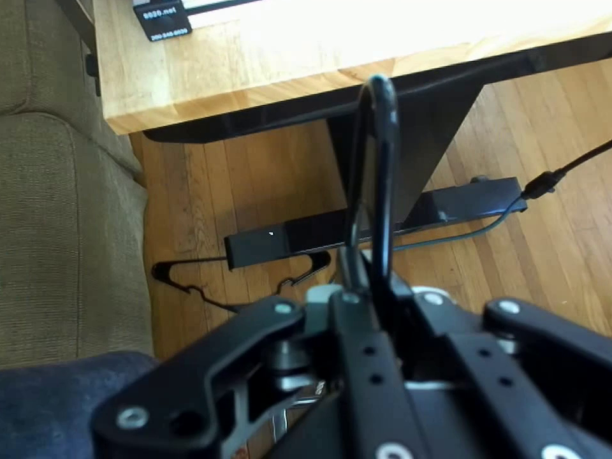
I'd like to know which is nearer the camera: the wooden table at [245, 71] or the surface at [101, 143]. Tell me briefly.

Should be the wooden table at [245, 71].

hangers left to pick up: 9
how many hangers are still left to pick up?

there are 9 hangers left to pick up.

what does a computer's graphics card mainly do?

it mainly renders the images that get shown on the screen.

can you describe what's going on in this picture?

it's a view looking down past a black gripper at a room with a wood plank floor. there's a table with a light wood top and a black base, and a black hanger is lying on the floor near it. part of a brownish couch shows along the left side.

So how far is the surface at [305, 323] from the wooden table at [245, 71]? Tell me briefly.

Somewhere around 299 millimeters.

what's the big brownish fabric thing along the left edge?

it looks like a couch.

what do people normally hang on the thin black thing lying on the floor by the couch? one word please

clothes

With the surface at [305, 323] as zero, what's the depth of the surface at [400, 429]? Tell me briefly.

Estimated -47 millimeters.

